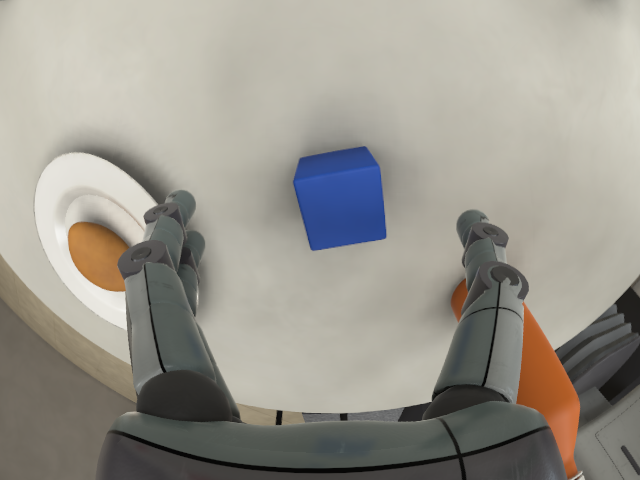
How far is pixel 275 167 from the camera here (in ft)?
0.59

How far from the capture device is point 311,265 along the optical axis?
224 millimetres

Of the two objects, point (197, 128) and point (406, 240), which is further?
point (406, 240)

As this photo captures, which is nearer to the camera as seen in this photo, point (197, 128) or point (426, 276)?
point (197, 128)

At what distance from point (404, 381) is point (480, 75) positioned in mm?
376

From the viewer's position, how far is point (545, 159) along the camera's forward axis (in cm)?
16.6

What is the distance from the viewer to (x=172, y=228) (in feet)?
0.30

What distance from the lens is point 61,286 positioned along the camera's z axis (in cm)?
25.5

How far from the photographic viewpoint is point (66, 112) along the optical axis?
0.14 m

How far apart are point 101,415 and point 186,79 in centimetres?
380.9

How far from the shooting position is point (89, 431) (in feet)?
5.65

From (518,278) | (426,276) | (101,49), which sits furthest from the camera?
(426,276)

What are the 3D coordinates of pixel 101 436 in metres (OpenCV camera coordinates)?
(-2.537, 2.281, 1.800)

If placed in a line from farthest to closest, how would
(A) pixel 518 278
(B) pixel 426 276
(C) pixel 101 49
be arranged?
(B) pixel 426 276 > (C) pixel 101 49 > (A) pixel 518 278

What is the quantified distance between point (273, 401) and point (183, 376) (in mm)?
414

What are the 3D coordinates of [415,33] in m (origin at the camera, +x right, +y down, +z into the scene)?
(0.060, -0.129, 0.127)

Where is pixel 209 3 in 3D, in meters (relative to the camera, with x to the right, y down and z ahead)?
(-0.070, -0.150, 0.115)

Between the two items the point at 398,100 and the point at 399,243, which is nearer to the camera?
the point at 398,100

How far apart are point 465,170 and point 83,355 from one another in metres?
3.38

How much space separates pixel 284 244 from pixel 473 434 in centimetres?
19.3

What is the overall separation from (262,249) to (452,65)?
0.646 feet

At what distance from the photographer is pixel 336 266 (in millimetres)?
225

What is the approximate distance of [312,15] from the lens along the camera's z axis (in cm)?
12.4
